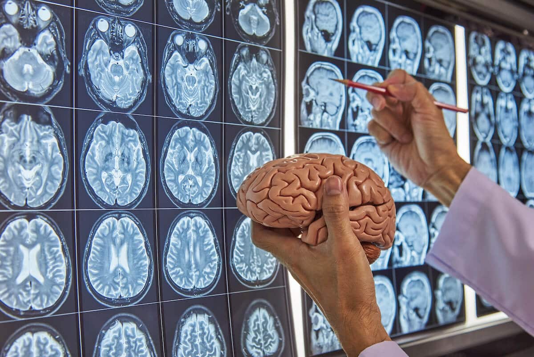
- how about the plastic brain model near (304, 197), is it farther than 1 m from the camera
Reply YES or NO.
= NO
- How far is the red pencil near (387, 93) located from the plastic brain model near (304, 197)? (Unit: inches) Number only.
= 10.6
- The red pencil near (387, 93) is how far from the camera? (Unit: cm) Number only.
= 78.9
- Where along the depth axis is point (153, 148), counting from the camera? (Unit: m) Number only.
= 0.664
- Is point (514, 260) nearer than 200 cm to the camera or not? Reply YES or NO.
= YES
